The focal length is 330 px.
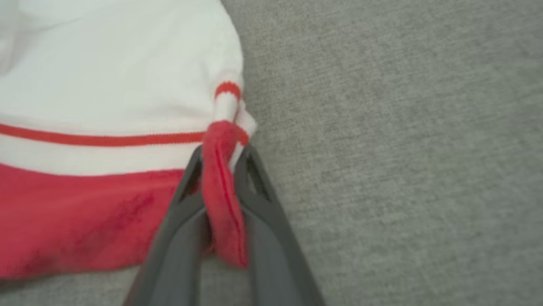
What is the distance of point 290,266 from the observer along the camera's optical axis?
0.066 metres

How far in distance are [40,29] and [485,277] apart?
19.1cm

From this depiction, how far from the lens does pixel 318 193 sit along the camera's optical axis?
4.00 inches

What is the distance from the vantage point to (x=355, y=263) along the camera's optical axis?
0.092m

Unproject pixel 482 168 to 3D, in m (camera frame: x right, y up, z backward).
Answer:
(0.057, -0.004, -0.102)

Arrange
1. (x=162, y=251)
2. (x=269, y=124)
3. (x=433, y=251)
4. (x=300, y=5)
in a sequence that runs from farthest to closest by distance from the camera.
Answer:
1. (x=300, y=5)
2. (x=269, y=124)
3. (x=433, y=251)
4. (x=162, y=251)

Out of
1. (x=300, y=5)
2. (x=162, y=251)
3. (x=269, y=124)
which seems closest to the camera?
(x=162, y=251)

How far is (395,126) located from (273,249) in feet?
0.208

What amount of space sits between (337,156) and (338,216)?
0.062 ft

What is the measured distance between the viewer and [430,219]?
96 mm

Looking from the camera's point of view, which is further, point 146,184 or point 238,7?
point 238,7

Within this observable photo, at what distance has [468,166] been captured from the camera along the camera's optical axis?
0.103 m

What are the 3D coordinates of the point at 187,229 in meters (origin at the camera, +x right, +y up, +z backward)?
(-0.018, -0.016, -0.071)

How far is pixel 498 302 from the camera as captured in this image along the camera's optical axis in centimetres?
8.6

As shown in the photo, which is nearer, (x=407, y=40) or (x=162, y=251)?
(x=162, y=251)

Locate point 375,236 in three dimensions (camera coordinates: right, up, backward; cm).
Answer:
(2.6, -2.2, -9.5)

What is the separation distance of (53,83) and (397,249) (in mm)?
134

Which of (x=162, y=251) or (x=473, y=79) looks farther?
(x=473, y=79)

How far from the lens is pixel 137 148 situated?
4.15 inches

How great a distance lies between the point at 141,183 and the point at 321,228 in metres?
0.054

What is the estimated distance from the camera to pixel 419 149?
10.7cm

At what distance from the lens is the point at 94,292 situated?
91 millimetres

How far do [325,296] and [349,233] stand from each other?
17mm
